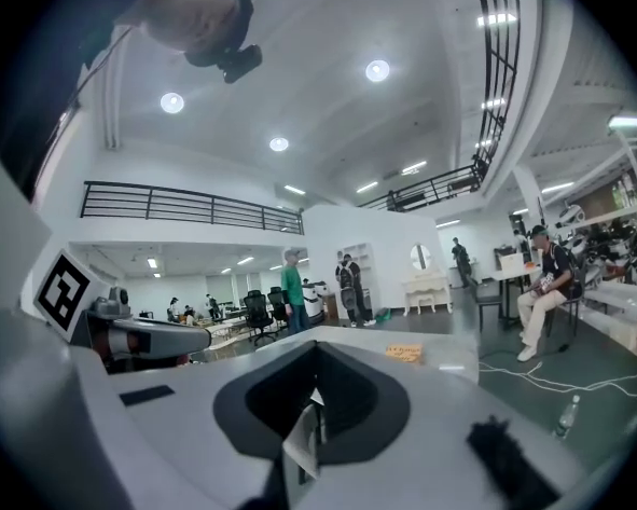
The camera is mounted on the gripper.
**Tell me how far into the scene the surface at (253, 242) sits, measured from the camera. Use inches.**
Roughly 152.5 inches.

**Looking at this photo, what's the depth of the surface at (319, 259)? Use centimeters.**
Estimated at 481.2 centimeters.

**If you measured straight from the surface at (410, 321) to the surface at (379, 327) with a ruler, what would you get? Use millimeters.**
Around 598 millimeters.

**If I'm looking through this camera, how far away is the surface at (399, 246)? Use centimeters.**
347.8 centimeters or so.

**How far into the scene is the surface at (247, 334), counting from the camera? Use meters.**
Depth: 3.285 meters.

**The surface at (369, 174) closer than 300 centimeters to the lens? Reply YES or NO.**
NO.

